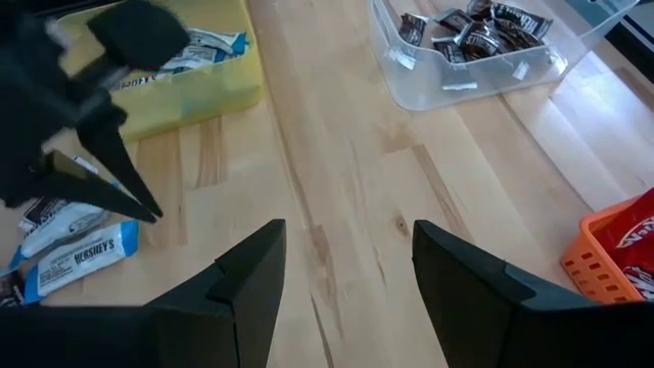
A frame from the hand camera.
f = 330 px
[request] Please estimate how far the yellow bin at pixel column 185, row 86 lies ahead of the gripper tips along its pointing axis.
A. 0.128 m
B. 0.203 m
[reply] B. 0.203 m
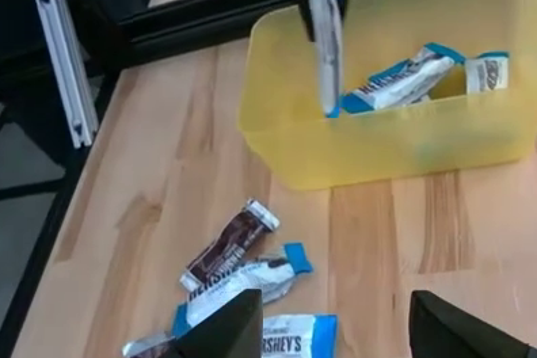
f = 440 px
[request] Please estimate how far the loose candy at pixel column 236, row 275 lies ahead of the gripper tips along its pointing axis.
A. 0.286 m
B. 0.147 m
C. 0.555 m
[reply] B. 0.147 m
